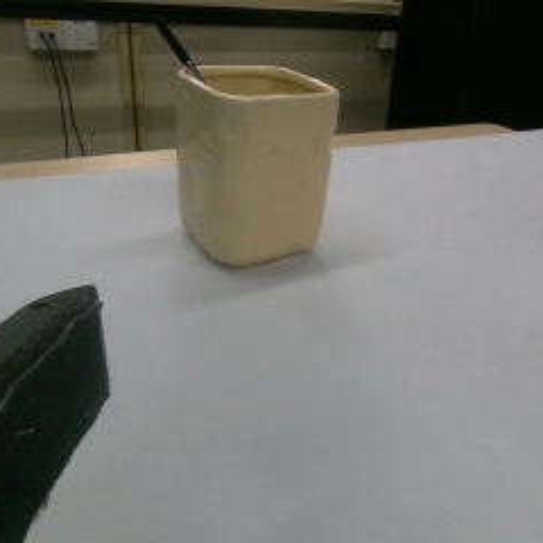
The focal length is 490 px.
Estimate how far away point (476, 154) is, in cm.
56.2
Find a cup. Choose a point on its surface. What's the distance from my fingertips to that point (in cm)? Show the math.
Where the fingertips would meet: pixel (327, 303), depth ≈ 11.4 cm
Cup: pixel (259, 164), depth ≈ 27.6 cm
Forward = object depth − fingertip depth = 27.6 − 11.4 = 16.2 cm
Right of the fingertips ≈ -2.5 cm
Down from the fingertips ≈ -6.8 cm
Total distance = √(forward² + right² + down²) = √(16.2² + (-2.5)² + (-6.8)²) = 17.7 cm
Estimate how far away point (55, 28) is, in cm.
121.7
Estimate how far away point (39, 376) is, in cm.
6.9
